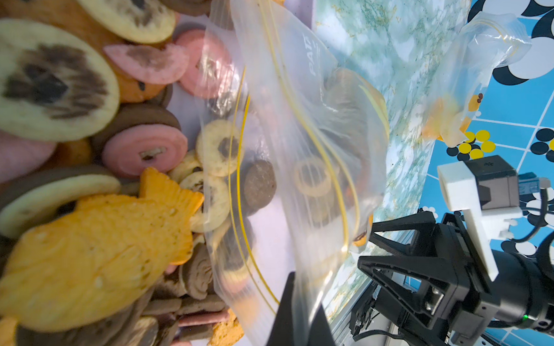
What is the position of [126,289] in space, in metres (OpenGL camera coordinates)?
(-0.046, -0.034, -0.073)

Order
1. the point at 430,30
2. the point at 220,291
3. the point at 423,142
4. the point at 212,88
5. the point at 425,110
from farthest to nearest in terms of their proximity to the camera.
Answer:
the point at 423,142 → the point at 425,110 → the point at 430,30 → the point at 220,291 → the point at 212,88

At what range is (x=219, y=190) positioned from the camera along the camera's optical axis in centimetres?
12.8

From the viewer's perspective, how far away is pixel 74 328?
0.069 m

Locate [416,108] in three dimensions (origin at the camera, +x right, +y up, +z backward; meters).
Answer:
(0.255, 0.109, -0.366)

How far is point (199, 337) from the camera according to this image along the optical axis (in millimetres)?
154

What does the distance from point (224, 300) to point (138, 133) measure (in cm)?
10.6

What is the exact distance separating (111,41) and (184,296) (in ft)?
0.377

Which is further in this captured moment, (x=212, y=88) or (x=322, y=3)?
(x=322, y=3)

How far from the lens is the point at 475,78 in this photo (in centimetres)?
33.1

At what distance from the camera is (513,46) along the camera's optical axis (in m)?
0.301

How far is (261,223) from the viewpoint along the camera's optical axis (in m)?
0.165

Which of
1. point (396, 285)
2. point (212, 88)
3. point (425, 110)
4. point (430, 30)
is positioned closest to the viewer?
point (212, 88)

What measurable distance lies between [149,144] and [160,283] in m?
0.062

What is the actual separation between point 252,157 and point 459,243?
0.221 m

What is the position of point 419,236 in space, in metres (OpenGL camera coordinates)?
(0.163, -0.067, -0.234)

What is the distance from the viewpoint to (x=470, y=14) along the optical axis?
469 millimetres

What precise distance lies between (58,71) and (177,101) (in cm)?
4.5

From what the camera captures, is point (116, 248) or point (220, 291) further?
point (220, 291)

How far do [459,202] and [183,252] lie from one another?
0.199m

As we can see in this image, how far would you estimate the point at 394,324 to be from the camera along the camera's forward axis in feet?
1.453

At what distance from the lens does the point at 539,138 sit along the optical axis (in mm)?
435
